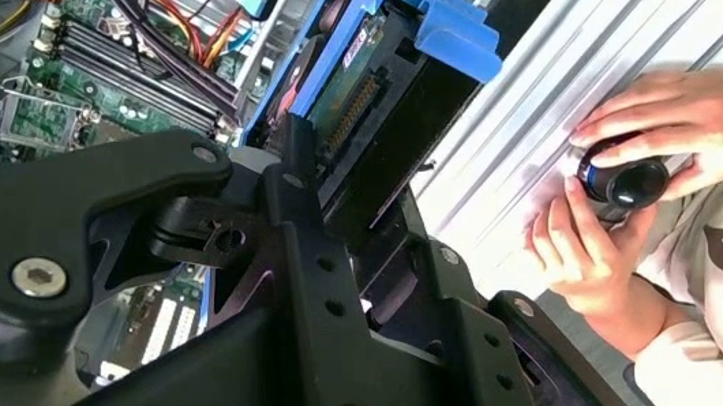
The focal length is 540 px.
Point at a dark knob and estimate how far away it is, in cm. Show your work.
Pixel: (633, 185)
Opposite edges: (588, 194), (650, 158)
Span in pixels = sqrt((650 - 588)^2 + (194 - 158)^2) = 72 px
Physical span ≈ 5.6 cm
Depth = focal length * physical span / span in pixels = 540 * 5.6 / 72 = 42.0 cm
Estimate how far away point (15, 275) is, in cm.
6.6
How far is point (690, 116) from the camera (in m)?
0.392
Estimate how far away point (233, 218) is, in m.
0.107
